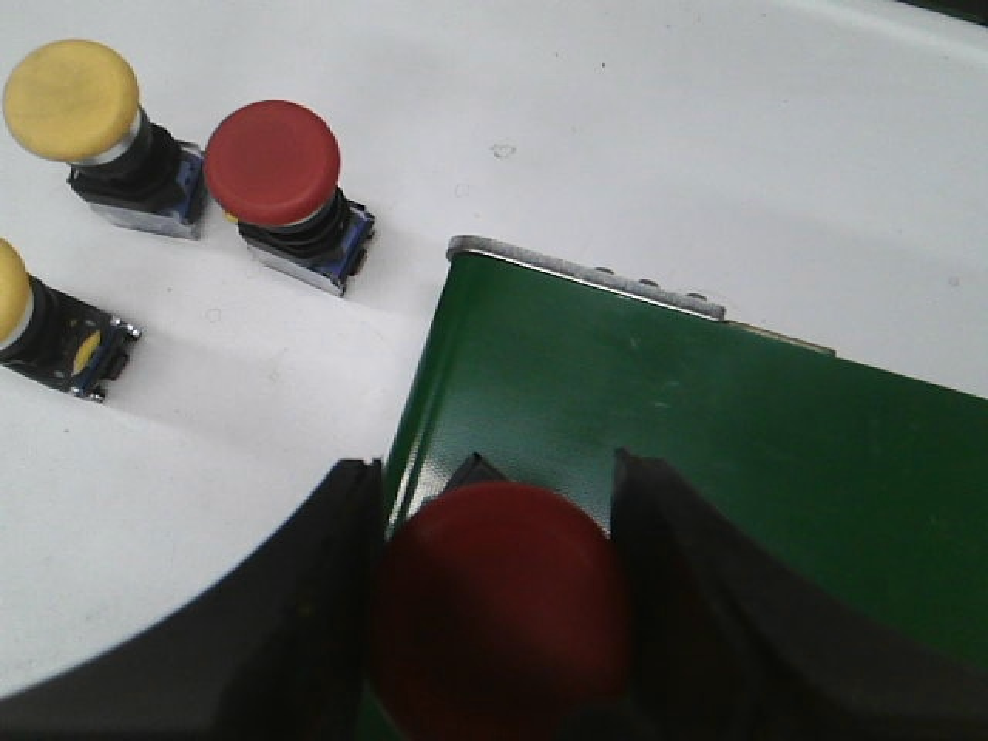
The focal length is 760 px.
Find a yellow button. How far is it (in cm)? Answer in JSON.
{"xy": [70, 96], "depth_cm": 21.8}
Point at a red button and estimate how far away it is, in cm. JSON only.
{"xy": [272, 155], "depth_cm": 21.6}
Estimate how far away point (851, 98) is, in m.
0.313
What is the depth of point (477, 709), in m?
0.099
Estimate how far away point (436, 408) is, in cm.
20.7
